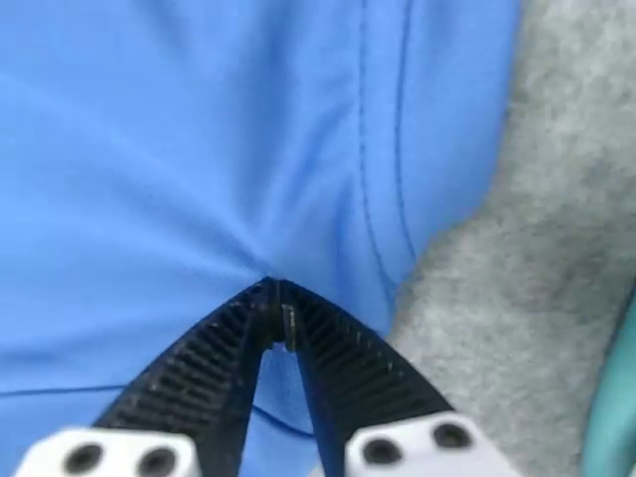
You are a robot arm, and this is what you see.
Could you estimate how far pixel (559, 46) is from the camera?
Estimated at 8.8 cm.
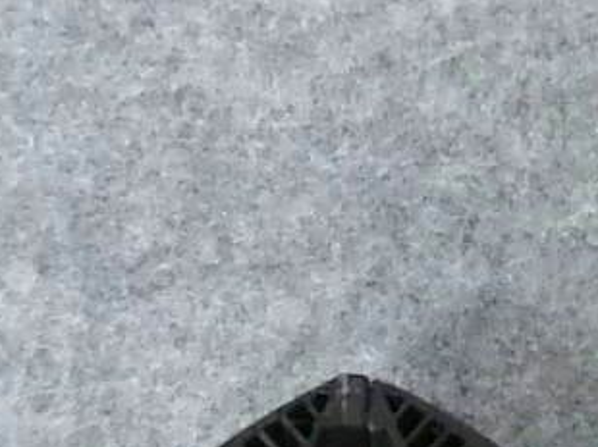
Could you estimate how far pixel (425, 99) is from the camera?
Estimated at 13.6 cm.
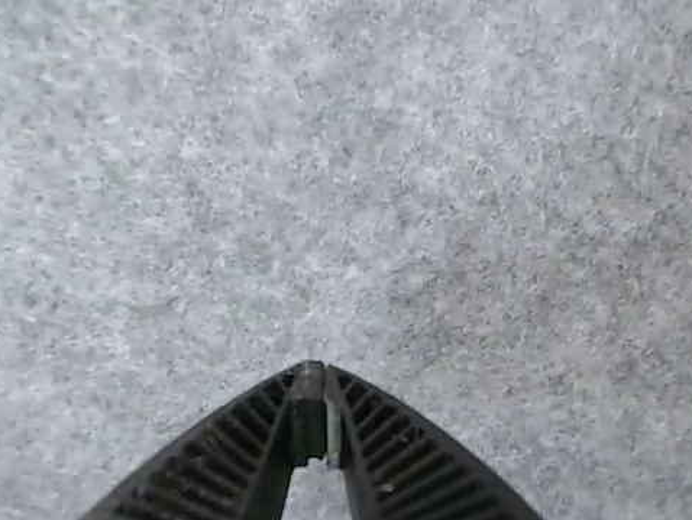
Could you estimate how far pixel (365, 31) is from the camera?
Estimated at 15.1 cm.
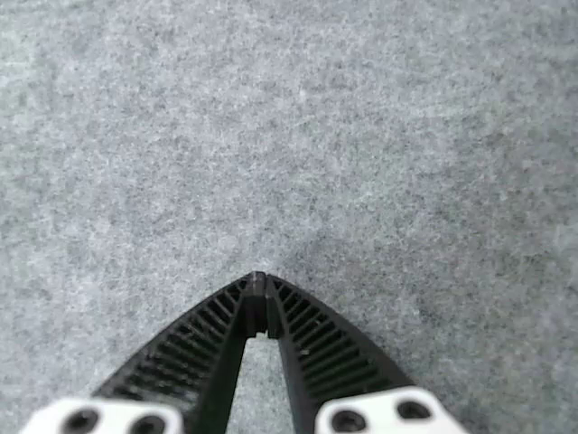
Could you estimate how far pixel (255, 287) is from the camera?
Estimated at 11.6 cm.
